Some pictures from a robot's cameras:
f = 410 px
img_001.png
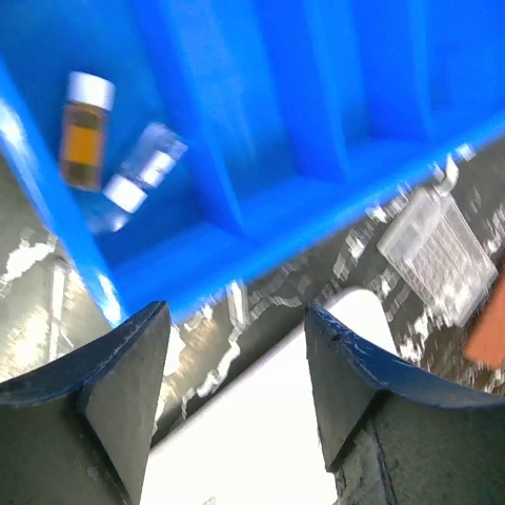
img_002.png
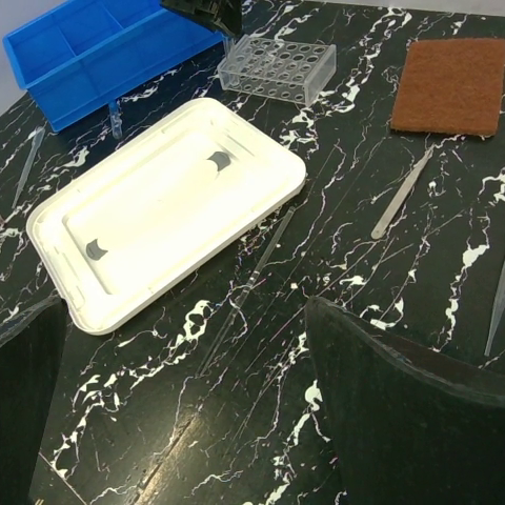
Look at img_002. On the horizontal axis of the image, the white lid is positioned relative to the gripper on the left.
